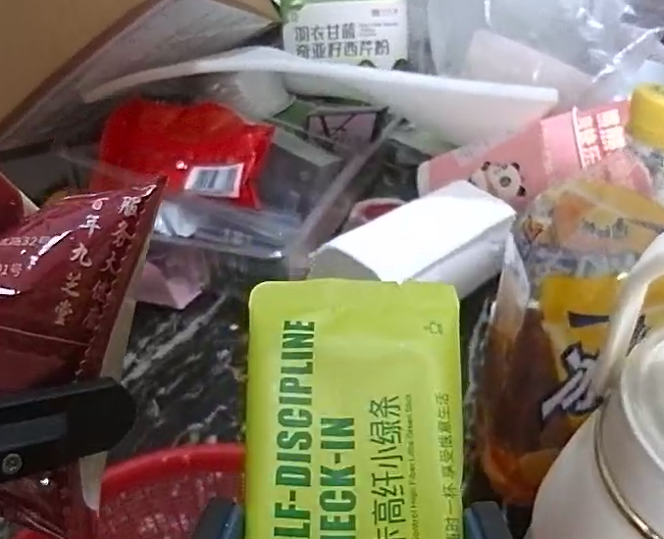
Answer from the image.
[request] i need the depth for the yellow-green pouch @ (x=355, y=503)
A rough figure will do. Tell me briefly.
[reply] The scene depth at the yellow-green pouch @ (x=355, y=503) is 11 centimeters.
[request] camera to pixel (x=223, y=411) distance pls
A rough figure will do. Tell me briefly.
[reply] The z-distance from the camera to pixel (x=223, y=411) is 33 centimeters.
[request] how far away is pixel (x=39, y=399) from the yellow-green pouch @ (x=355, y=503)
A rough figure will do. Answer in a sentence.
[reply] In the real scene, the yellow-green pouch @ (x=355, y=503) and pixel (x=39, y=399) are separated by 7 centimeters, point to point.
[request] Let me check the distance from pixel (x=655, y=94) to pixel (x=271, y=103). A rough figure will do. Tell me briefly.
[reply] Straight-line distance, pixel (x=655, y=94) to pixel (x=271, y=103): 38 centimeters.
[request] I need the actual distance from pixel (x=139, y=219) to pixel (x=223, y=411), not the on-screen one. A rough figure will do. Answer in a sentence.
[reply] Taking depth into account, pixel (x=139, y=219) and pixel (x=223, y=411) are 21 centimeters apart.
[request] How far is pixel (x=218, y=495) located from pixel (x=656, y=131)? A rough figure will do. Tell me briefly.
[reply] The straight-line distance between pixel (x=218, y=495) and pixel (x=656, y=131) is 22 centimeters.
